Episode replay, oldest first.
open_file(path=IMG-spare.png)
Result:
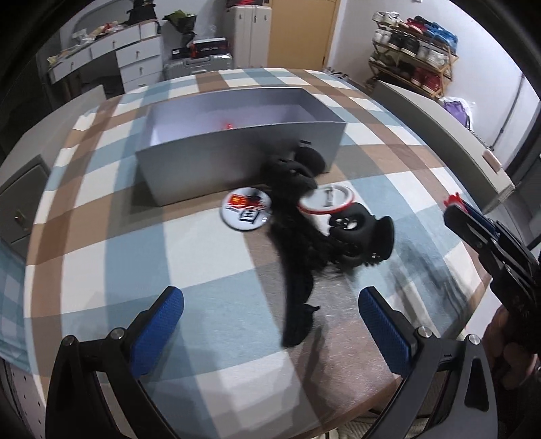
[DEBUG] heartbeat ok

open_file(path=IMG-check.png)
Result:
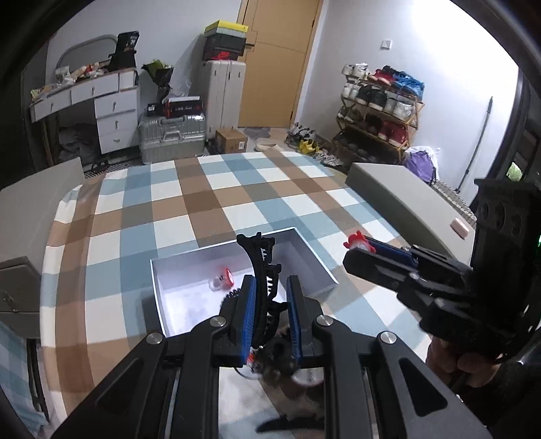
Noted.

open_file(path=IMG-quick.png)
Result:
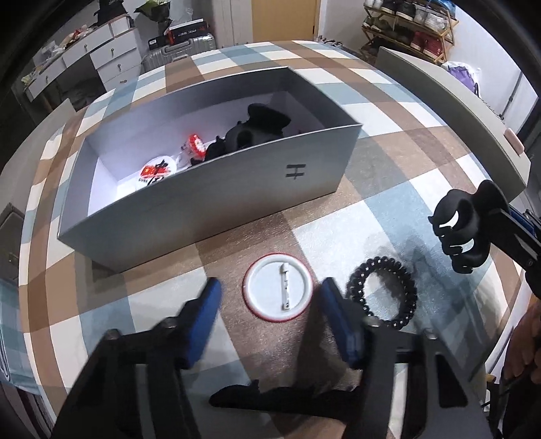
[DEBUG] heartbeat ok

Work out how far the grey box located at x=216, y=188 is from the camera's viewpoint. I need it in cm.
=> roughly 9.8 cm
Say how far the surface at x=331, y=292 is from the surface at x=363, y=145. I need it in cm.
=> roughly 15.2 cm
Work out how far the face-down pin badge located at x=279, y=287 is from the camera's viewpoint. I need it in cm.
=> roughly 12.0 cm
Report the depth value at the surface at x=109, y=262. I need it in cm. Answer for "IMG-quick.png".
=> roughly 10.6 cm
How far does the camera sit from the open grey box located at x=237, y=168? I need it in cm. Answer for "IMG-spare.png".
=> roughly 17.0 cm
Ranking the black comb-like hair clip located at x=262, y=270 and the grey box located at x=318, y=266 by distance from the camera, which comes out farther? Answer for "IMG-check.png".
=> the grey box
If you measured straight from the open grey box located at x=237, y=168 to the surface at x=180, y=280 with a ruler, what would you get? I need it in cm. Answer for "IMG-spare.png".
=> roughly 10.2 cm
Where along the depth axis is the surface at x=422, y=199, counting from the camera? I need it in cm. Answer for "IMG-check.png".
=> roughly 48.8 cm
